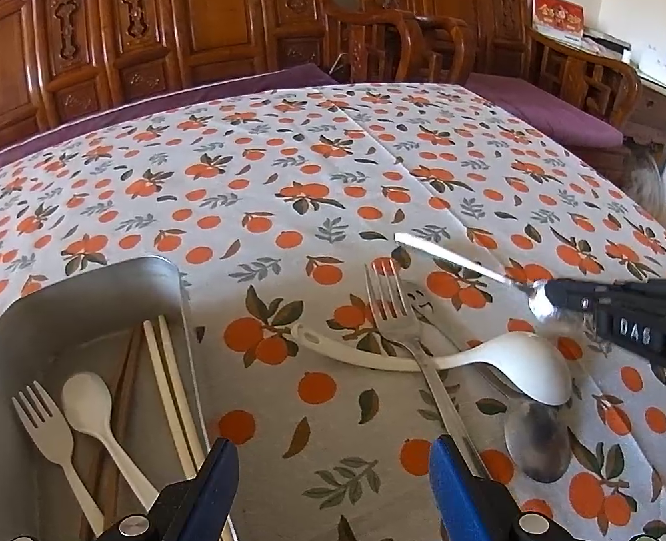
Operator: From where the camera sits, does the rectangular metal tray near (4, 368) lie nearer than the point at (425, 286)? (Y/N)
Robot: Y
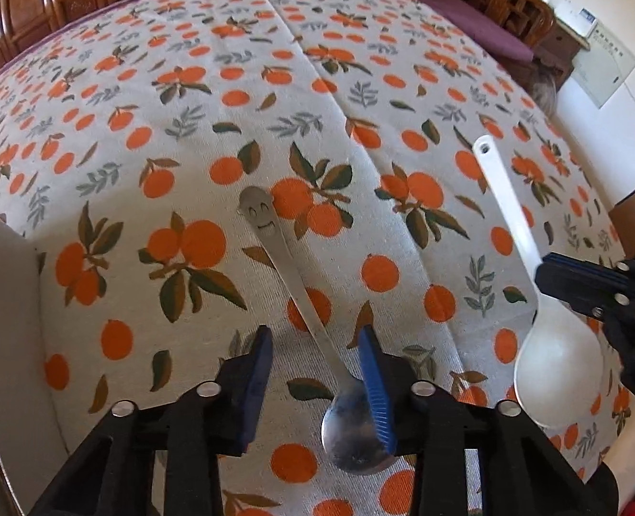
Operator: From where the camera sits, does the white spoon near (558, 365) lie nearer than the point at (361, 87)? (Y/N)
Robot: Y
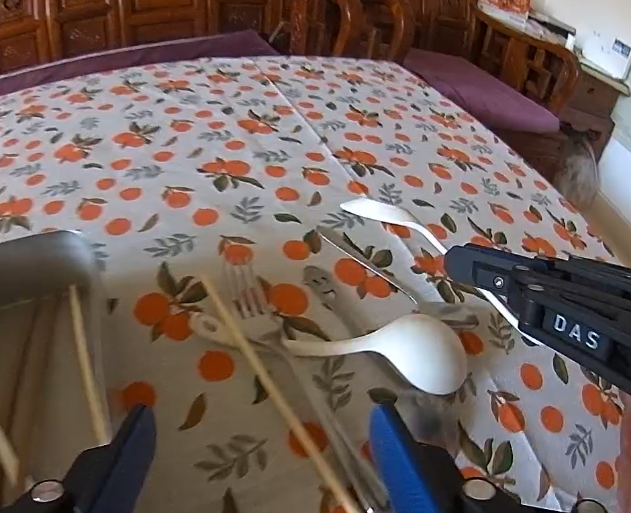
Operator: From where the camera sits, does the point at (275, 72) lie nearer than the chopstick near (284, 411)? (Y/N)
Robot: N
